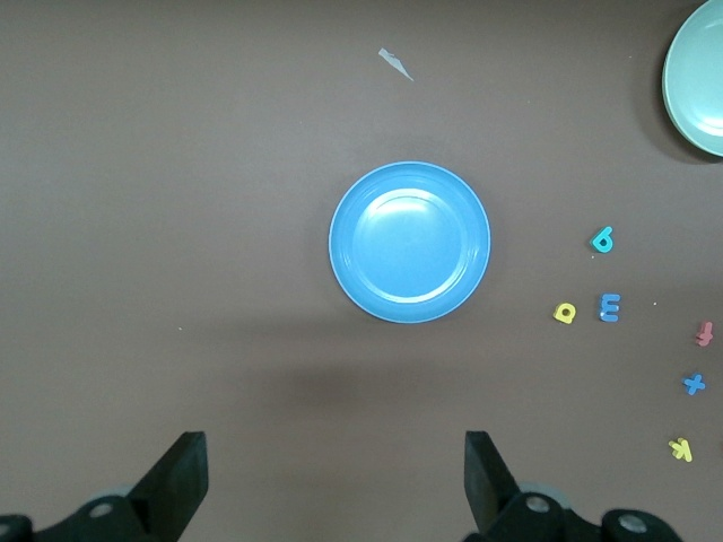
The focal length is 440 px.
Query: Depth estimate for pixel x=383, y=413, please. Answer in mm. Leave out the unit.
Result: 581
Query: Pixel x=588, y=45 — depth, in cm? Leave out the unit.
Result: 54.1
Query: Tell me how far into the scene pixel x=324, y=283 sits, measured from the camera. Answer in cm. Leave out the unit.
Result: 56.1
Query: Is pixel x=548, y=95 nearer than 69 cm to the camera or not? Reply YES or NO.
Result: YES
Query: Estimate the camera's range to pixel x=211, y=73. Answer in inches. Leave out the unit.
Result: 20.8
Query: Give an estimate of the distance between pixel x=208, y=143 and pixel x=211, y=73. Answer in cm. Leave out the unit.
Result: 8.4
